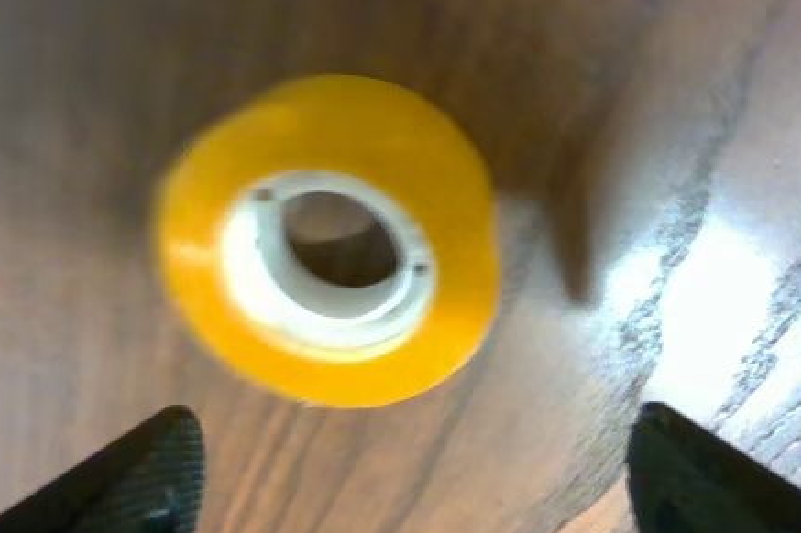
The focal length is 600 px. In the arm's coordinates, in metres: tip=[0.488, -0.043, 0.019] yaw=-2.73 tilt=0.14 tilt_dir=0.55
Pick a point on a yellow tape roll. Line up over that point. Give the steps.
Yellow tape roll: at (347, 347)
Where the gripper would land: (417, 404)
Error right in the image: about -0.013 m
Error up in the image: about 0.010 m
Image right, in the arm's axes = (cos(yaw), sin(yaw)) = (cos(-2.73), sin(-2.73)) = (-0.916, -0.400)
Image up, in the arm's axes = (-sin(yaw), cos(yaw)) = (0.400, -0.916)
Move = error right * image right + error up * image up = -0.013 * (-0.916, -0.400) + 0.010 * (0.400, -0.916) = (0.016, -0.004) m
Goal = tip + move = (0.488, -0.043) + (0.016, -0.004) = (0.504, -0.047) m
Distance to move = sqrt(0.016^2 + (-0.004)^2) = 0.016 m
Already lined up (within 0.02 m)? 0.016 < 0.02, so yes
